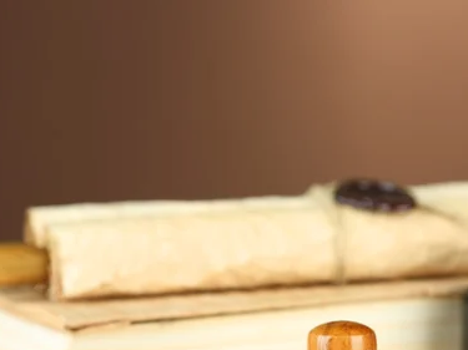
**What distance is the rolled parchment scroll at column 290, row 241 from the camera at, in meters? Return JSON.**
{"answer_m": 0.899}

**Estimate the camera's range to the dark wax seal. Measure in meters. Return JSON.**
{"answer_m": 0.926}

**The spot at pixel column 164, row 326 is how far from the camera, in meters? Return JSON.**
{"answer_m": 0.850}

**Along the viewing direction, how far away is the spot at pixel column 221, row 262, in meters? Return JSON.**
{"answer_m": 0.887}

**For this image, determine the depth of the spot at pixel column 464, row 227. Measure in meters. Return JSON.**
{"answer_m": 0.935}

**Camera-to-spot at pixel column 273, row 253 range, in meters? Return JSON.**
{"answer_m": 0.896}

